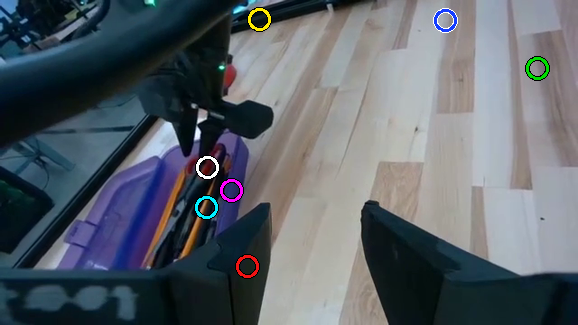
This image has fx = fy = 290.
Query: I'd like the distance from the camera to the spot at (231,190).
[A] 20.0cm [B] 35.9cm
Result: B
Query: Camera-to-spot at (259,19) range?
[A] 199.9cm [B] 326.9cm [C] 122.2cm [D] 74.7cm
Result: D
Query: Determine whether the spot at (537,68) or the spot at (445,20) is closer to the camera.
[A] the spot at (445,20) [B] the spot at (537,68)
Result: B
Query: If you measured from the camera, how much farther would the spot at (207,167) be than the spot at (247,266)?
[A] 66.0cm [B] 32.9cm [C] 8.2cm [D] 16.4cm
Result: B
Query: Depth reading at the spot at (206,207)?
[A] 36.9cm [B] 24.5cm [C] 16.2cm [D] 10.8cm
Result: A
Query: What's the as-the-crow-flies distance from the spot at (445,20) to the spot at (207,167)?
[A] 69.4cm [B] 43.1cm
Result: B
